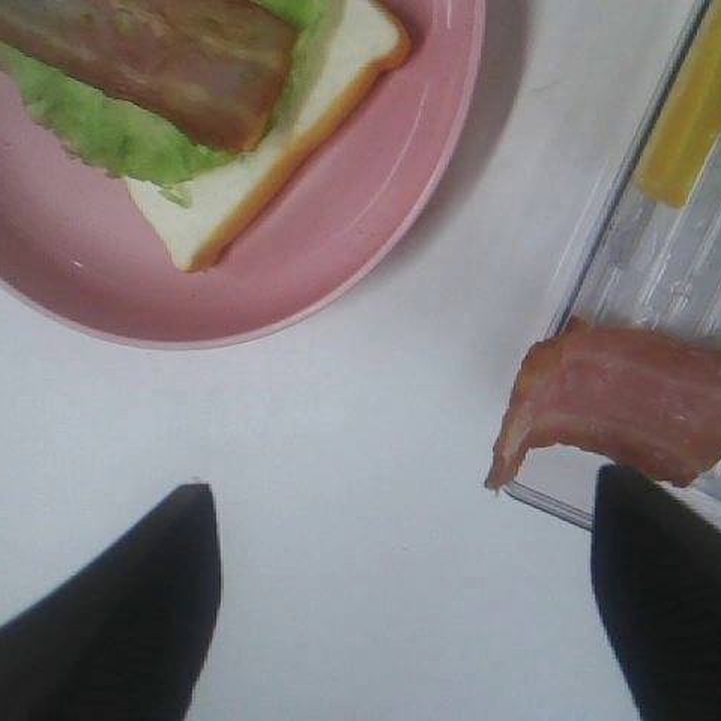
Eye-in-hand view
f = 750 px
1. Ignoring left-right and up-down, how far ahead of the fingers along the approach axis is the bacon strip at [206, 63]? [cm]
14.5 cm
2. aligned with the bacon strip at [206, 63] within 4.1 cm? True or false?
false
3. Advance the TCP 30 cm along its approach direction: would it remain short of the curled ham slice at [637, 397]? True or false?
false
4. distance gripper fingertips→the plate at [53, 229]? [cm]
20.8 cm
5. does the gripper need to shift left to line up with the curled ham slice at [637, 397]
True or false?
false
